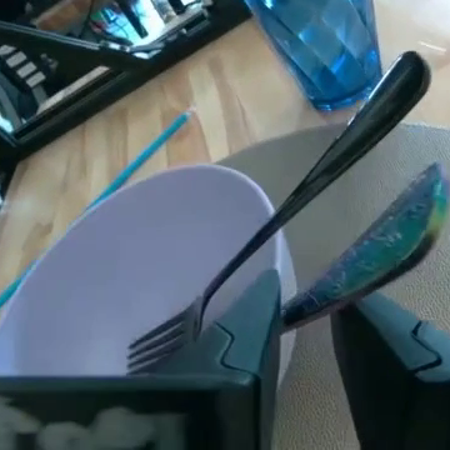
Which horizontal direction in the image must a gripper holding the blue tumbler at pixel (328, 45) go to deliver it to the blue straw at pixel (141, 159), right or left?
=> Left
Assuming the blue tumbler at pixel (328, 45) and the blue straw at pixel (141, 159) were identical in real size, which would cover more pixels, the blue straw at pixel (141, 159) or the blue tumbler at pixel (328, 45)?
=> The blue tumbler
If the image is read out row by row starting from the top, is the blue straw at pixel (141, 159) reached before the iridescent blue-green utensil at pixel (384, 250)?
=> Yes
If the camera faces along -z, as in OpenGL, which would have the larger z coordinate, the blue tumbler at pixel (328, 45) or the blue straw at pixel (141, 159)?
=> The blue tumbler
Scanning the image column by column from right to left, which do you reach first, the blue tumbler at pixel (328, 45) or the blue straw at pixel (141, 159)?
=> The blue tumbler
